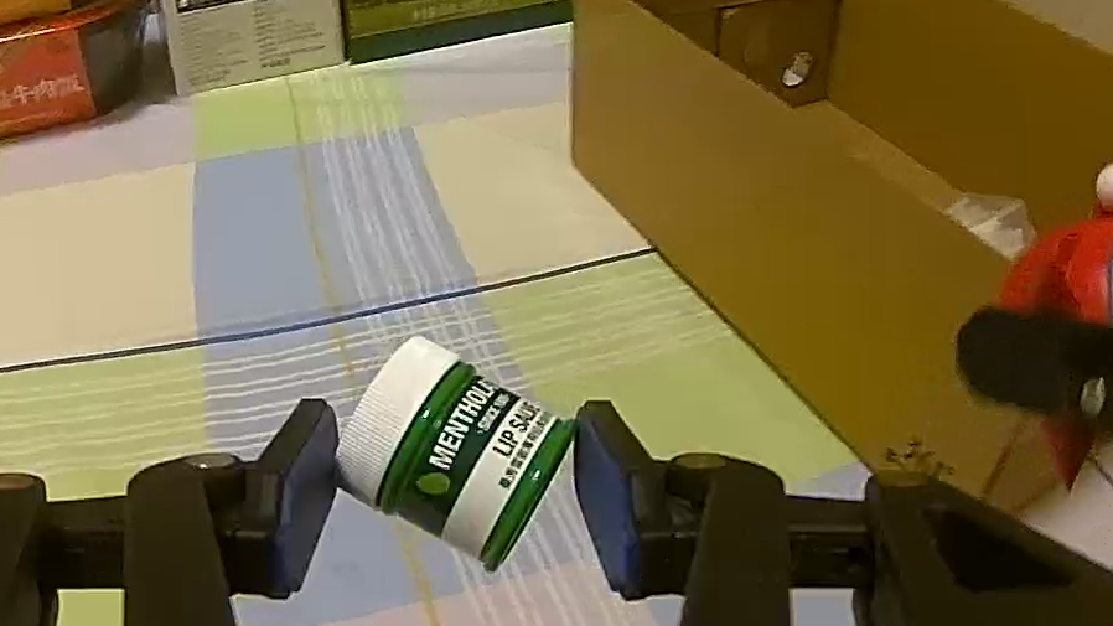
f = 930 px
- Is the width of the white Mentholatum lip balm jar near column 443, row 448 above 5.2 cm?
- Nope.
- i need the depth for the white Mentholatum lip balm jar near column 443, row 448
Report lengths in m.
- 0.134 m.
